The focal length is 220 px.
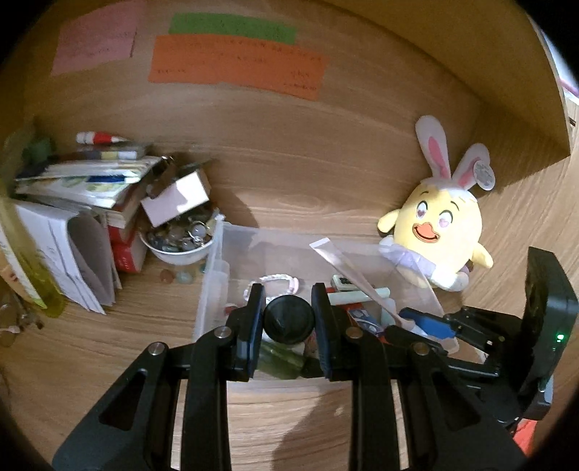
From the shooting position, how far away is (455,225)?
0.26 m

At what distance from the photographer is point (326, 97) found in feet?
0.79

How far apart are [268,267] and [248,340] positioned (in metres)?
0.20

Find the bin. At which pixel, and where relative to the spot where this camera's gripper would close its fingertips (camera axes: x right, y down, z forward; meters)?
(212, 275), offset (-0.066, 0.001, 0.051)

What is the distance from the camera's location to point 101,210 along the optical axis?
0.16m

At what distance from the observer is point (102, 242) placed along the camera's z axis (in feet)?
0.54

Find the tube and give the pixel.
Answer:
(349, 275)

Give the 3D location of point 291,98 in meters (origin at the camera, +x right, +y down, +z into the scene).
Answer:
(0.003, -0.165, 0.236)

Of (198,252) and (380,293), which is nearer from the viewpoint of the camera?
(198,252)

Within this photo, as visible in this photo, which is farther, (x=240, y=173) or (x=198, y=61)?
(x=240, y=173)

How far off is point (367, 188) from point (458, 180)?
0.16 m

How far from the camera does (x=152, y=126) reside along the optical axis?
21.4 cm

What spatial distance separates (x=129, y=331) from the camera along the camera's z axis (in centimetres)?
17.6

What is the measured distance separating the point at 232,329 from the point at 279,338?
2.7 centimetres

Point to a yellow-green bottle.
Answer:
[25, 268]

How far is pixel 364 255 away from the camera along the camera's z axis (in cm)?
27.7

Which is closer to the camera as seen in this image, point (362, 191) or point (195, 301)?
point (195, 301)

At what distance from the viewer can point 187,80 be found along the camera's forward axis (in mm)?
192

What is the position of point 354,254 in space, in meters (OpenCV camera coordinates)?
(0.083, 0.027, 0.274)

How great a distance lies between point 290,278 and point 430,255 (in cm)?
20.5

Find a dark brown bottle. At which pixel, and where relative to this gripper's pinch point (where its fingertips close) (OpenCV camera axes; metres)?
(288, 320), offset (0.000, 0.007, -0.029)
